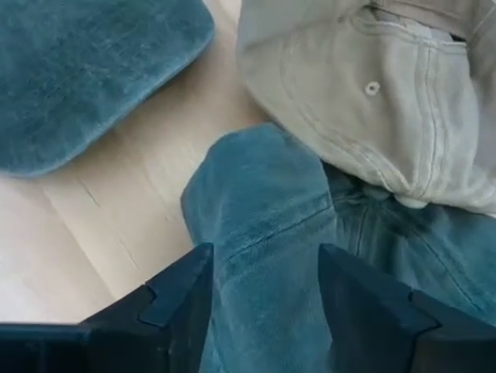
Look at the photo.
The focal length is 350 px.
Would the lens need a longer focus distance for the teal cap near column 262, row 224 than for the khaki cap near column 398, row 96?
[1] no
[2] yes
1
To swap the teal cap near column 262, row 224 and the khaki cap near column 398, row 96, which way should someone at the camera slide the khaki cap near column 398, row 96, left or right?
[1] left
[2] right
1
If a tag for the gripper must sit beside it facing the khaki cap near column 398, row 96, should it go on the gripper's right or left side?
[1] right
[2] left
1
